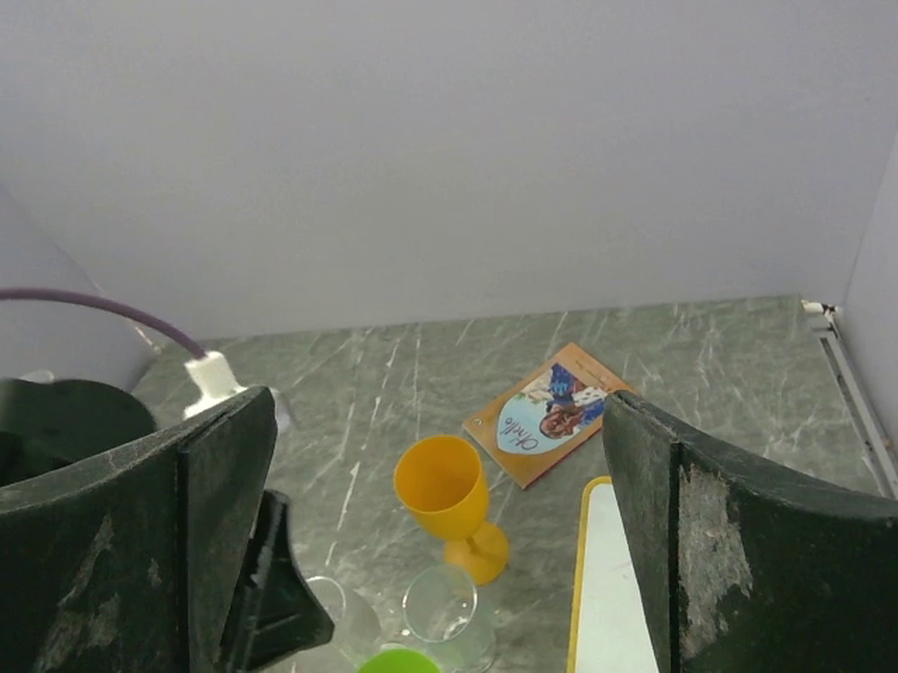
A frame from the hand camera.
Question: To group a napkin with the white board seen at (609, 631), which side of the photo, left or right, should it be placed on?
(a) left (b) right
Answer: (b) right

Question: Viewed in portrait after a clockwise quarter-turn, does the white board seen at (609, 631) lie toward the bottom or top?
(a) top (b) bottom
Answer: (b) bottom

